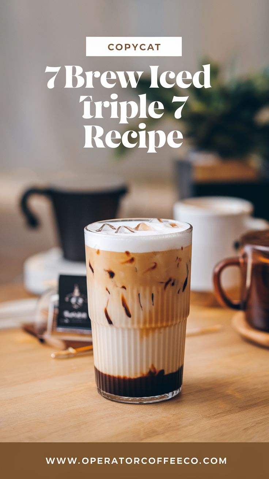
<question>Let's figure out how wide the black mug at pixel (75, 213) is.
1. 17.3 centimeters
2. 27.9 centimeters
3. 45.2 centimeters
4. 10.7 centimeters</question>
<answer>4.</answer>
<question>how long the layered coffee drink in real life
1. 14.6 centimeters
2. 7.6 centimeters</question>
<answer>1.</answer>
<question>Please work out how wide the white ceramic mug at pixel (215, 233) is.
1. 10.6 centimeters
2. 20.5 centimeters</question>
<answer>1.</answer>
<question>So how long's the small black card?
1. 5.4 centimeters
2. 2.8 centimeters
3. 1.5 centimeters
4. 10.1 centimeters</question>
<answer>1.</answer>
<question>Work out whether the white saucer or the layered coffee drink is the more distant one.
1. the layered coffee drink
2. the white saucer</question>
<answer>2.</answer>
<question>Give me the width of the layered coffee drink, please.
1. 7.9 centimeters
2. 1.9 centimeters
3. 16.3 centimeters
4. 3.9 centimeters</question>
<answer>1.</answer>
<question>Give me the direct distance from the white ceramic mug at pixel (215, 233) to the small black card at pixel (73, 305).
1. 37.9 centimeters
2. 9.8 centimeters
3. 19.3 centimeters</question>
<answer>3.</answer>
